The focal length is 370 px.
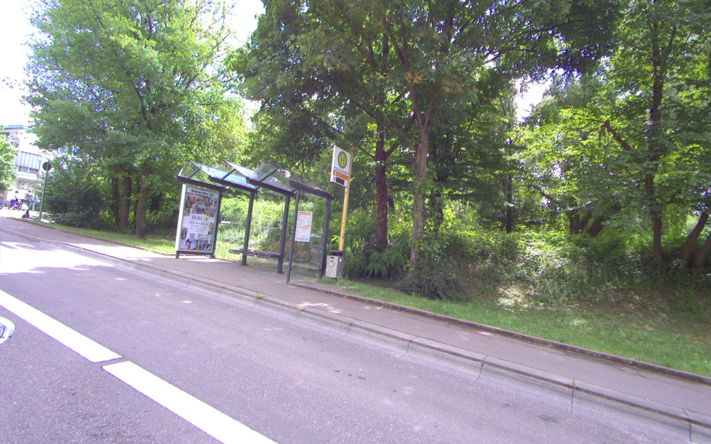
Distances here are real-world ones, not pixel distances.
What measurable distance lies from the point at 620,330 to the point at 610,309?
152 cm

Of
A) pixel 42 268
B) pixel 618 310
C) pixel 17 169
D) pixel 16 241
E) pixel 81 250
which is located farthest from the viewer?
pixel 17 169

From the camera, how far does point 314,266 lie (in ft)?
42.9

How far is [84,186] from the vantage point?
18.1 metres

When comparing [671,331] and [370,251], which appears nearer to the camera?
[671,331]

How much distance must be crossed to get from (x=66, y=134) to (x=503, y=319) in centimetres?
1512

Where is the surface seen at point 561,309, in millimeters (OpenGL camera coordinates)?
(5375, -1970, -9600)

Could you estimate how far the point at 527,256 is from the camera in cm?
1236

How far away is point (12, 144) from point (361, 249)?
192 ft

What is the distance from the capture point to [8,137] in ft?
162

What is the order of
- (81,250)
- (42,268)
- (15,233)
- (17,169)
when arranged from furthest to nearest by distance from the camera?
(17,169) > (15,233) > (81,250) > (42,268)

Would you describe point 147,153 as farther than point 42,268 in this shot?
Yes

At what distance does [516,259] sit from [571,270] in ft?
5.94

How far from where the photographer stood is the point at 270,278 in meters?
9.58

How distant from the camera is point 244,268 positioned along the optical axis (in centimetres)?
1079

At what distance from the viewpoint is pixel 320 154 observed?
14.2 meters

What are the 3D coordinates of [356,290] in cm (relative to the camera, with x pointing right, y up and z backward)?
(-2, -133, -866)

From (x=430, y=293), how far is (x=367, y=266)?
3.29 metres

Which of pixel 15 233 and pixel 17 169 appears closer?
pixel 15 233

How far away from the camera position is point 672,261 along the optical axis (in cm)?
1097

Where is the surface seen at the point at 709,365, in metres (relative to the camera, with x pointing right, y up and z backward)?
(5.46, -1.98, -5.66)

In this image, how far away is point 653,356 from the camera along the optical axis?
5.79 meters

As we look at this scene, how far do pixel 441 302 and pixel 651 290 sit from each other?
6.33 meters
